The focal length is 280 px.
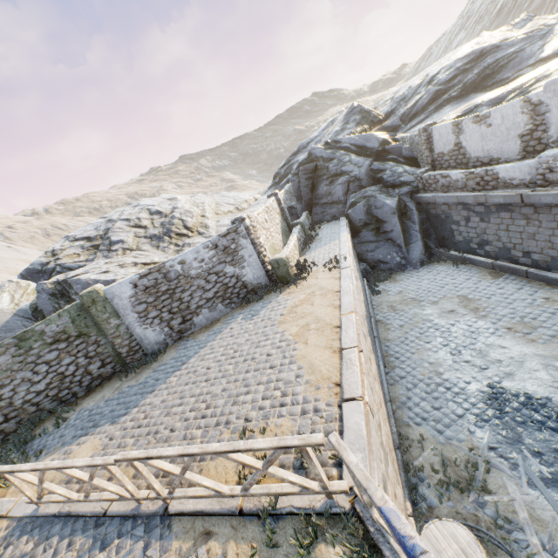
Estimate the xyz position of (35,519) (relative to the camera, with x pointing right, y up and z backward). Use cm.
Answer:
(-499, -492, -571)

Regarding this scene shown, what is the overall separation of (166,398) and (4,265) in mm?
51971

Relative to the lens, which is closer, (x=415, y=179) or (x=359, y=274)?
(x=359, y=274)

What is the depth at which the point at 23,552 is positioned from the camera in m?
5.11

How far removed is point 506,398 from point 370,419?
5.21 m

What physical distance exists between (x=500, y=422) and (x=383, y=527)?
579 cm

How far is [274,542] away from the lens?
12.0 feet

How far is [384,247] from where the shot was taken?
15836 millimetres

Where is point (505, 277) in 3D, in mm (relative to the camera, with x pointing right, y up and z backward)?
(9345, 54, -11523)

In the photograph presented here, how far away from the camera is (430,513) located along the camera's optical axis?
588 centimetres

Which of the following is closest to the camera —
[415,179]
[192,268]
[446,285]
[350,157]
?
[192,268]

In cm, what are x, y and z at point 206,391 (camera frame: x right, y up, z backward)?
(-189, -290, -723)

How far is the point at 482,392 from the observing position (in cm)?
769

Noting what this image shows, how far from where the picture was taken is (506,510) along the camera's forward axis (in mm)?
5457

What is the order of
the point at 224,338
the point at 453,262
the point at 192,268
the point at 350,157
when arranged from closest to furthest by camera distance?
1. the point at 224,338
2. the point at 192,268
3. the point at 453,262
4. the point at 350,157

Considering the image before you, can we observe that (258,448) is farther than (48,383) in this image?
No

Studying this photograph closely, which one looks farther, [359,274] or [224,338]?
[359,274]

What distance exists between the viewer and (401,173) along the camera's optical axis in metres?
16.3

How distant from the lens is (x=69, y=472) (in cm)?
497

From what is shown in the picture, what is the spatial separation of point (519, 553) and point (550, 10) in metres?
104

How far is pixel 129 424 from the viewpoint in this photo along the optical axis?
7312 millimetres

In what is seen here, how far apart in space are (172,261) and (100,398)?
16.8 ft

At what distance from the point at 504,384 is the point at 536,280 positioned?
5432 millimetres
